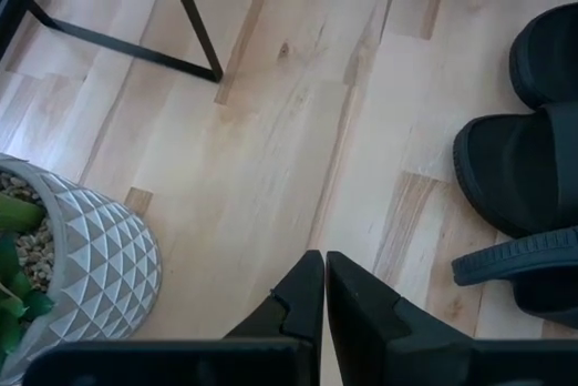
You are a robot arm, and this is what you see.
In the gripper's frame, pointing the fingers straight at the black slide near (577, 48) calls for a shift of 21.6cm to the right and 7.5cm up.
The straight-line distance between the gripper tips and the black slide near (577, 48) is 31.0cm.
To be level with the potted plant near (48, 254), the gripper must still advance 6.7cm.
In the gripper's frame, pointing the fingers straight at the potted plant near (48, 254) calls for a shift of 13.6cm to the left and 3.2cm down.
